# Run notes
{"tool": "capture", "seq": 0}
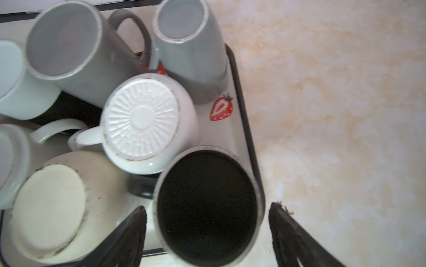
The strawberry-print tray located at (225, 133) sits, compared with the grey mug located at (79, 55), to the right in the photo.
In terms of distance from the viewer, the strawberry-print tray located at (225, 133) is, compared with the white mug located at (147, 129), farther.
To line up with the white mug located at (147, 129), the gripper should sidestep left.
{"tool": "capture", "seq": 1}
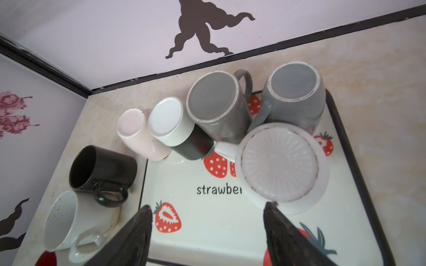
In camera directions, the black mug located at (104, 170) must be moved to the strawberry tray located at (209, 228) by 201 millimeters right, 76 millimeters down and 45 millimeters back.
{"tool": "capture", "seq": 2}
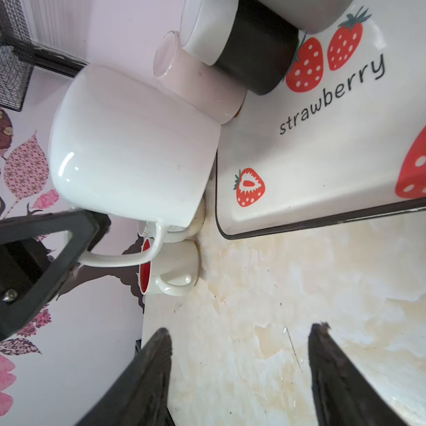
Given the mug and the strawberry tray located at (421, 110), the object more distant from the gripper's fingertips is the strawberry tray.
